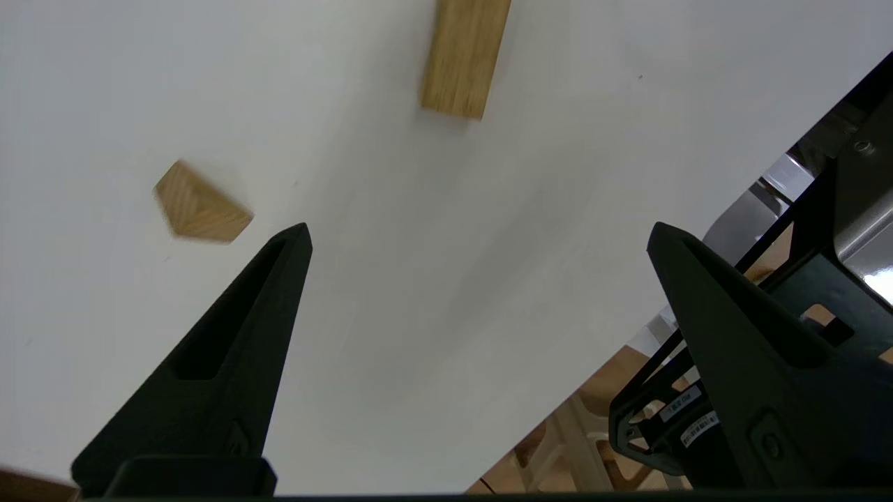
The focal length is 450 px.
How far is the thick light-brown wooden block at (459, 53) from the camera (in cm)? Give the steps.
True size ≈ 2.9 cm
Edge pixels: (430, 48), (496, 60)
Size in pixels = √((496 − 430)² + (60 − 48)²) = 67 px
Distance = focal length × true size / size in pixels = 450 × 2.9 / 67 = 19.5 cm
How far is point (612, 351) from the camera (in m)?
0.337
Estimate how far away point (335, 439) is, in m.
0.364
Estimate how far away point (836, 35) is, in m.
0.234
